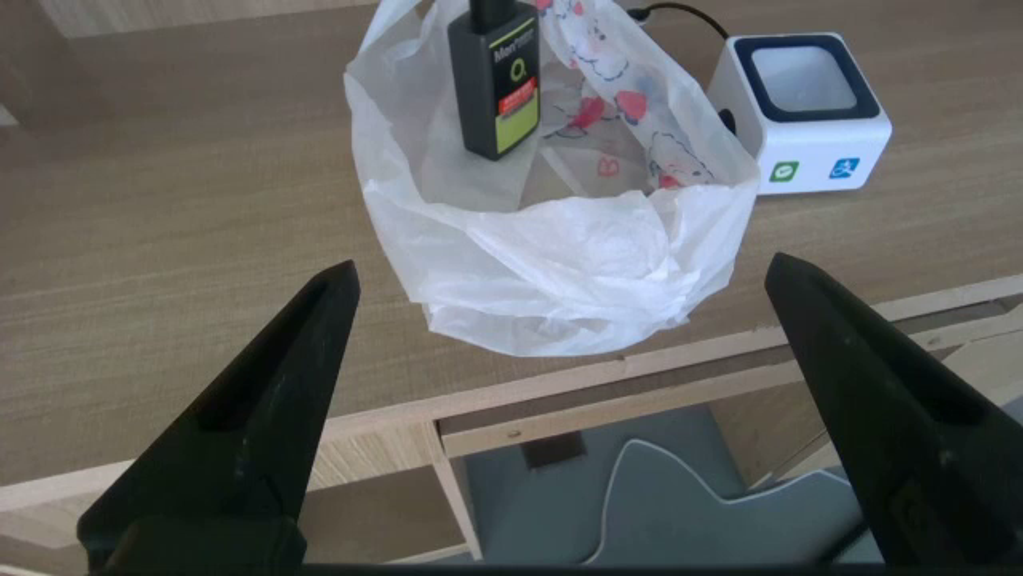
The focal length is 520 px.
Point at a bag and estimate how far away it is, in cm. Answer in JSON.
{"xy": [563, 247], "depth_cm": 22.8}
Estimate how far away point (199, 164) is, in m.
0.402
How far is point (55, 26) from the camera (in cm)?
49.6
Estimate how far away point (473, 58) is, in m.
0.335
